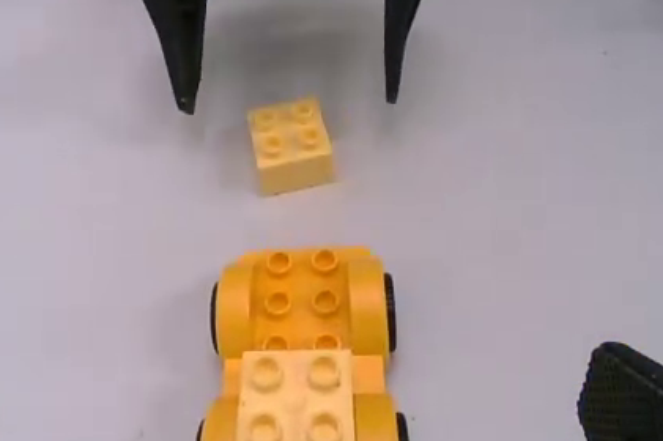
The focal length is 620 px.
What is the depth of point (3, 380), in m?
0.225
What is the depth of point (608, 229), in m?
0.237
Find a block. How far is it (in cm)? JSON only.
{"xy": [292, 145], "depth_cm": 26.2}
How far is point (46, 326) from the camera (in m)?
0.238
